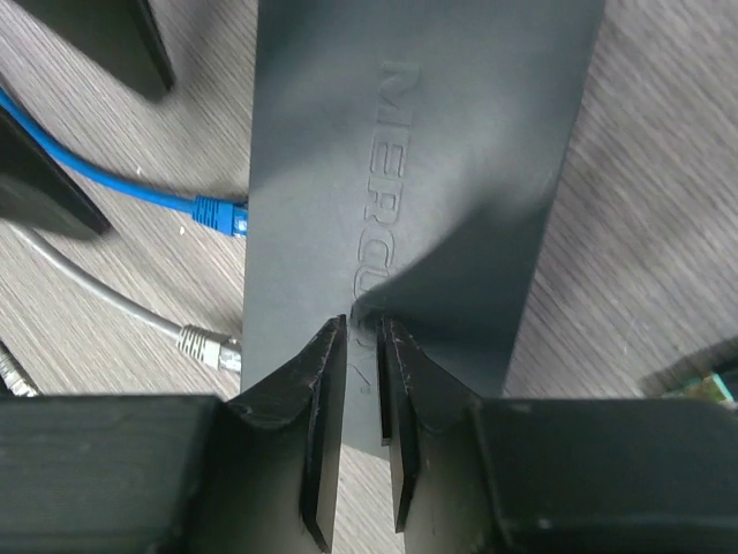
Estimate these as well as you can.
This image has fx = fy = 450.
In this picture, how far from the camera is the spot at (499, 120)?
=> 126 mm
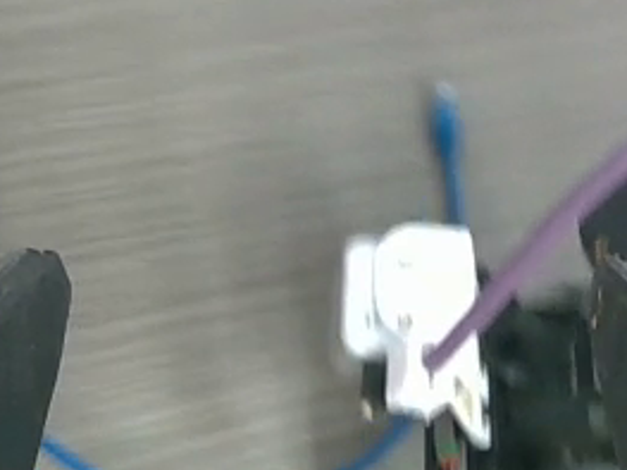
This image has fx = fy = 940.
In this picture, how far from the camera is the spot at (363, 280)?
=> 318 mm
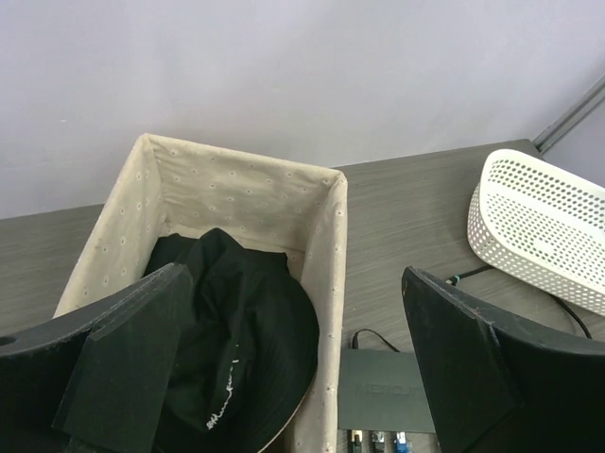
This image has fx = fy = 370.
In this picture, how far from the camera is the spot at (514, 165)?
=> 707 mm
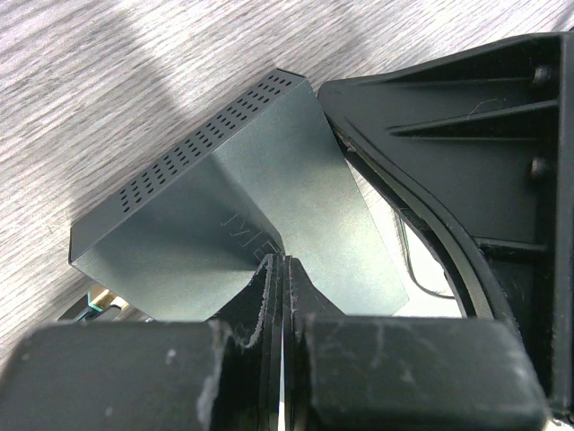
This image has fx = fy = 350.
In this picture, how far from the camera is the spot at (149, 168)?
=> 130 mm
